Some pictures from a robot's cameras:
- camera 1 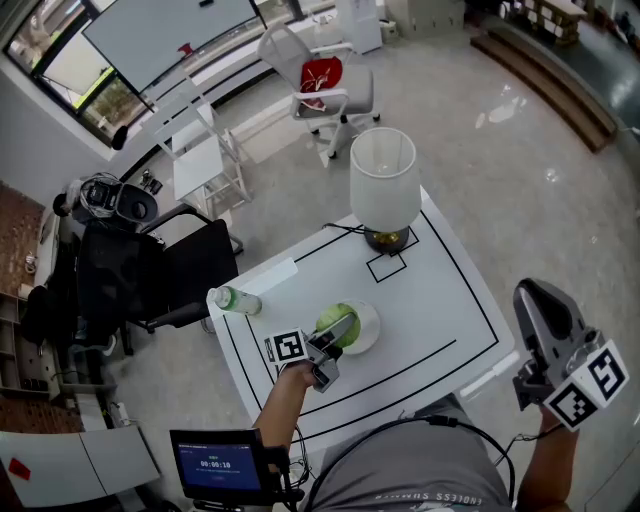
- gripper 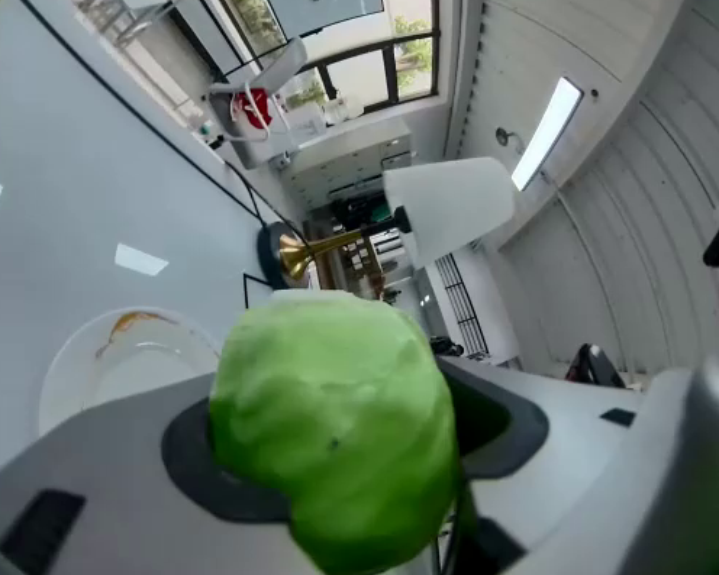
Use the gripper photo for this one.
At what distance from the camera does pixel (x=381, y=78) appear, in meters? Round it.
2.0 m
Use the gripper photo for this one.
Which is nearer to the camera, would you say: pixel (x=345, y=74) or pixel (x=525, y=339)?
pixel (x=345, y=74)
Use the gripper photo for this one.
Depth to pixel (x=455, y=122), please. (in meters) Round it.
2.6 m
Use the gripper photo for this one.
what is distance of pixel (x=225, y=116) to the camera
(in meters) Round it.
0.8 m
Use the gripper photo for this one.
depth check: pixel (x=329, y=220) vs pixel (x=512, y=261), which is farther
pixel (x=329, y=220)
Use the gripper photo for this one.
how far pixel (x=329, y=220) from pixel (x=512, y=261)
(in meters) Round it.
3.1 m
